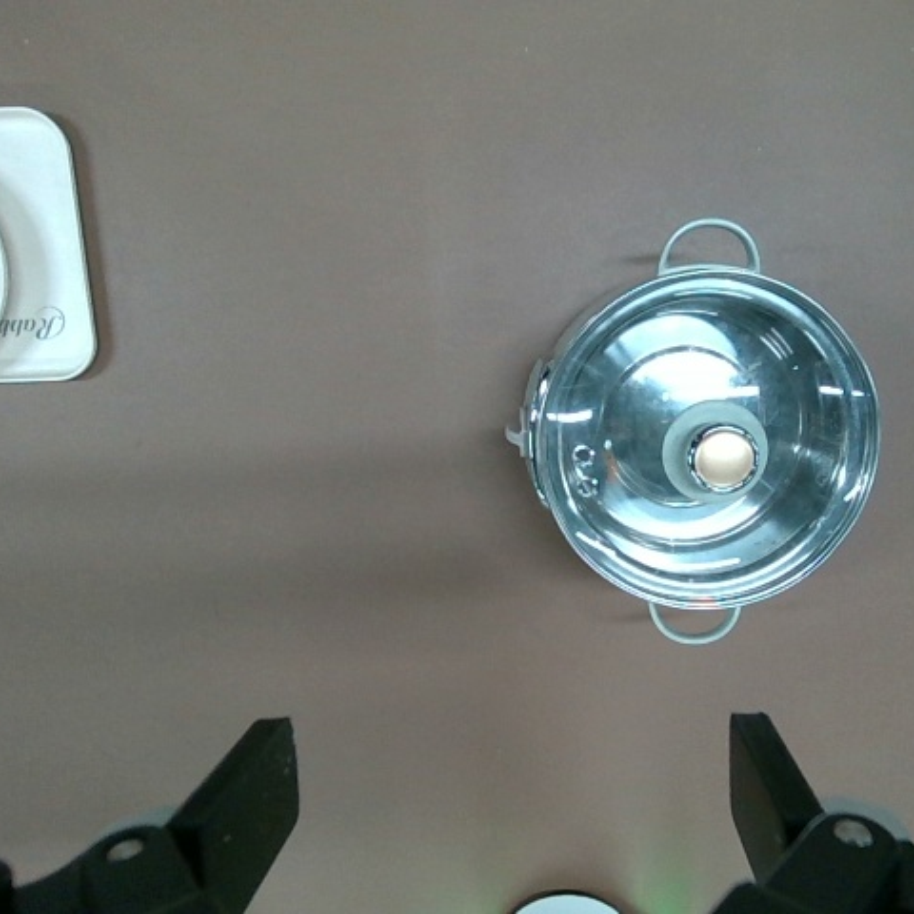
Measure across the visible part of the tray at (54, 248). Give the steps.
Physical size ≈ 22.3 cm
Opposite edges: (22, 107), (22, 381)
Apparent size = 381 − 107 = 274 px
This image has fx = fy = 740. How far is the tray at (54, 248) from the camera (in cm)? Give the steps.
Depth = focal length × physical size ÷ apparent size = 740 × 22.3 ÷ 274 = 60.2 cm
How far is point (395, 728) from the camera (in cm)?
69.2
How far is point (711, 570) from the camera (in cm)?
56.7
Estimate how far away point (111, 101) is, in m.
0.596
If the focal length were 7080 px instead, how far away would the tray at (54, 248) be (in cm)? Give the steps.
Depth = focal length × physical size ÷ apparent size = 7080 × 22.3 ÷ 274 = 576.2 cm
